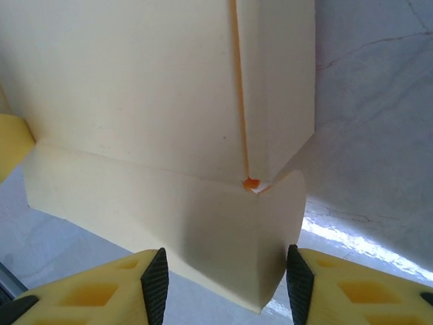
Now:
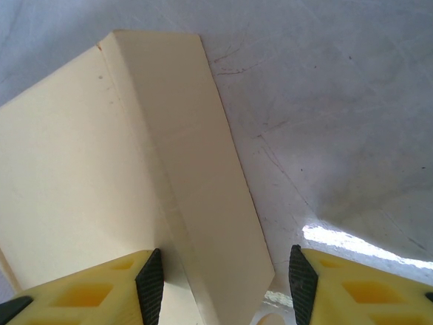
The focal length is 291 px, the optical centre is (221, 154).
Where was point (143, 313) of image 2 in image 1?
on the gripper
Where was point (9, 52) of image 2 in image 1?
out of view
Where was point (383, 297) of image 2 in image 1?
on the gripper
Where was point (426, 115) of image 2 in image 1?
out of view
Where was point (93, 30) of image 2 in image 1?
out of view
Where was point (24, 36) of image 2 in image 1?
out of view
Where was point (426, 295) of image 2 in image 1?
on the gripper
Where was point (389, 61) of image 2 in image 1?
out of view
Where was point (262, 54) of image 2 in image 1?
out of view
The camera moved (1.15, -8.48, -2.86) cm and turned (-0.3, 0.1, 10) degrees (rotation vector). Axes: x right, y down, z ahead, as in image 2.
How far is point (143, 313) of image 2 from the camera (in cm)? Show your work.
In image 1: it moves with the camera, so can't triangulate
Depth by eye: about 7.2 cm
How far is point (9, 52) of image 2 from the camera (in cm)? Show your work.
In image 1: out of view, so can't triangulate
Depth by eye: about 17.1 cm
